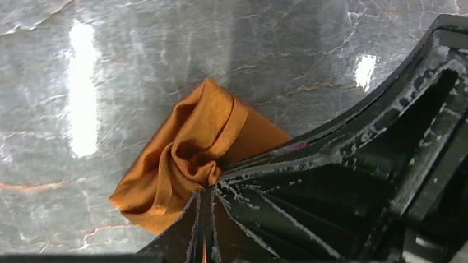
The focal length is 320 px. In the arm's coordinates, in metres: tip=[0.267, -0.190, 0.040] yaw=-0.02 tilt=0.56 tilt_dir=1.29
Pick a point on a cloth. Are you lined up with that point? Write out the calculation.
Cloth: pixel (210, 132)
Where the gripper would land: (197, 174)
Gap right in the image ≈ 0.004 m
Gap up in the image ≈ 0.029 m
Image right, in the arm's axes = (cos(yaw), sin(yaw)) = (cos(-0.02), sin(-0.02)) = (1.000, -0.020)
Image up, in the arm's axes = (-sin(yaw), cos(yaw)) = (0.020, 1.000)
Move = gap right × image right + gap up × image up = 0.004 × (1.000, -0.020) + 0.029 × (0.020, 1.000) = (0.005, 0.029) m
Target = tip + move = (0.267, -0.190) + (0.005, 0.029) = (0.272, -0.161) m
Length of the move = √(0.005² + 0.029²) = 0.029 m
Lined up (within 0.02 m)? 0.029 ≥ 0.02, so no
